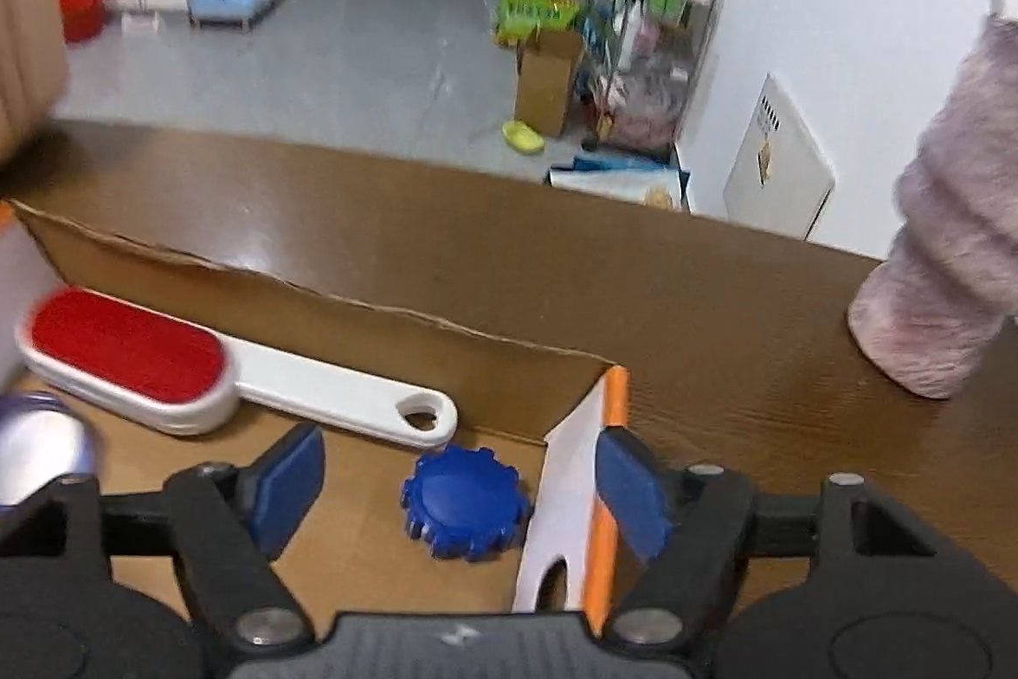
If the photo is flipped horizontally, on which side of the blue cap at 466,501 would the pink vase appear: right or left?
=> left
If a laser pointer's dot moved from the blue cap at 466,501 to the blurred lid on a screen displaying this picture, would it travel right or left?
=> left
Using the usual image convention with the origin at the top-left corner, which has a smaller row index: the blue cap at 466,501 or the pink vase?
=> the pink vase
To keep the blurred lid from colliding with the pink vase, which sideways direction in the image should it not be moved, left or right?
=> right
